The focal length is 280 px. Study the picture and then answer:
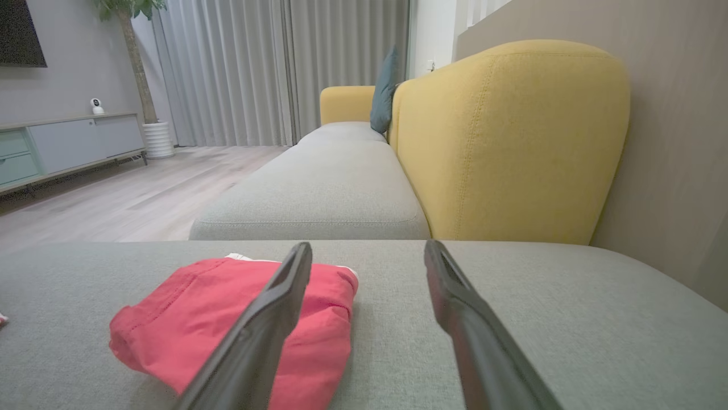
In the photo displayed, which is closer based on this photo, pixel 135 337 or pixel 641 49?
pixel 135 337

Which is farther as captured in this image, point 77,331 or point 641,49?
point 641,49

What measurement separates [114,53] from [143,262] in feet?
11.82

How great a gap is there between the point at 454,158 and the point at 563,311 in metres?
0.33

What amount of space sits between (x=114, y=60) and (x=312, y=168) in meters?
3.25

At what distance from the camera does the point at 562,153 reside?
0.48m

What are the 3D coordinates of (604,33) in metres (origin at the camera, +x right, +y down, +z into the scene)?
(0.493, -0.399, 0.549)

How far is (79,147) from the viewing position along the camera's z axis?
2007mm

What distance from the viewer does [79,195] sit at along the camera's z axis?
1.88 m

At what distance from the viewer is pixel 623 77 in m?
0.45

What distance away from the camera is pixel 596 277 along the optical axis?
0.35 metres

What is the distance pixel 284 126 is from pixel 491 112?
11.274 feet

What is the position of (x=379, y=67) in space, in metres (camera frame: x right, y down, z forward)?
(0.170, -1.878, 3.268)

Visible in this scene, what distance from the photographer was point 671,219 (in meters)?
0.43

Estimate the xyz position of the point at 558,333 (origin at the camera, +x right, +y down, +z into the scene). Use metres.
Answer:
(0.182, 0.099, 0.258)

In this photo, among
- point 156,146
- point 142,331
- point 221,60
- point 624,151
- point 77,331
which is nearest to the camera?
point 142,331

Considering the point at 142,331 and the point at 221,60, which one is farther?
the point at 221,60

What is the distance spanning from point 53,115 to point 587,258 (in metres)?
3.43

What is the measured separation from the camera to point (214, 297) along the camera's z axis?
0.757ft

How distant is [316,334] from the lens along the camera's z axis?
0.20 metres

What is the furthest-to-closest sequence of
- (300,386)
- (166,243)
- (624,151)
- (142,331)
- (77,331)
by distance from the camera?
1. (624,151)
2. (166,243)
3. (77,331)
4. (142,331)
5. (300,386)

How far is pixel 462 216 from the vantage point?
553mm

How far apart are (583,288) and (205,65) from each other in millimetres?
4154
